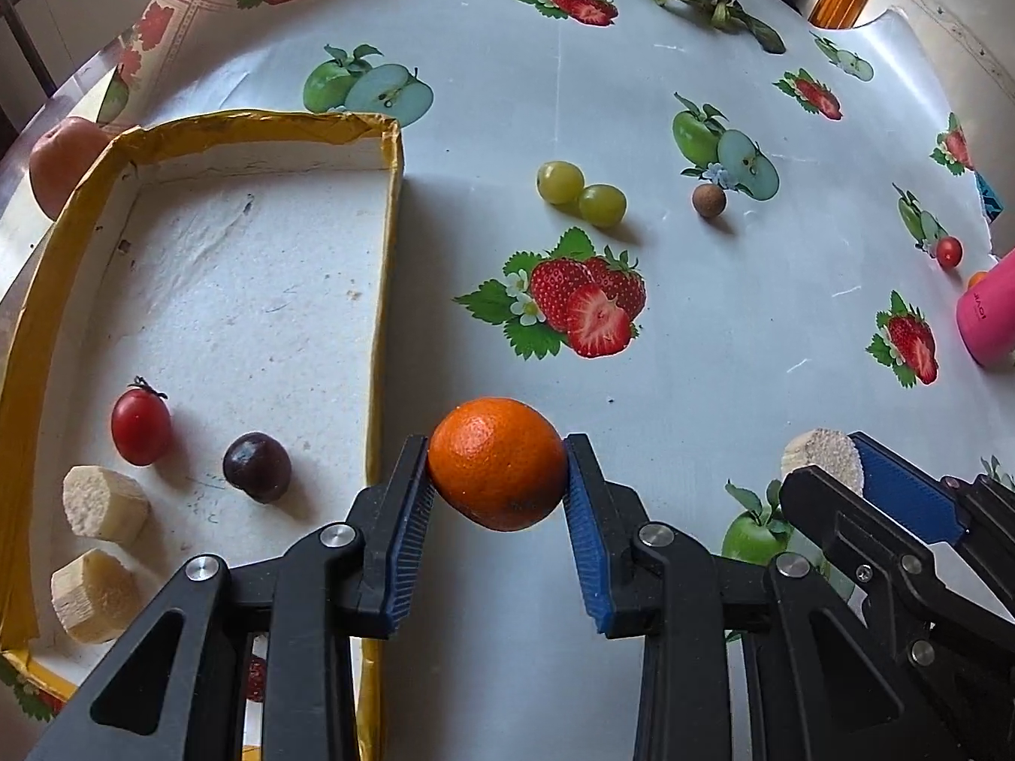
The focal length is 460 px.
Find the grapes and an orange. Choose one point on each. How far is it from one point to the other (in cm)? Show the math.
Grapes: at (587, 198), depth ≈ 23.7 cm
Orange: at (496, 475), depth ≈ 10.1 cm
Difference across the image ≈ 11.4 cm
Depth difference = 23.7 - 10.1 = 13.6 cm
Distance = √(difference across the image² + depth difference²) = √(11.4² + 13.6²) = 17.7 cm
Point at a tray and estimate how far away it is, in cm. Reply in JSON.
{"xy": [234, 287], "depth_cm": 20.8}
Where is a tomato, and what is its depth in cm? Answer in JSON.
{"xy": [141, 426], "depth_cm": 14.9}
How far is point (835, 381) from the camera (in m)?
0.216
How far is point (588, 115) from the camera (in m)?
0.278
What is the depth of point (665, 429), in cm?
19.9
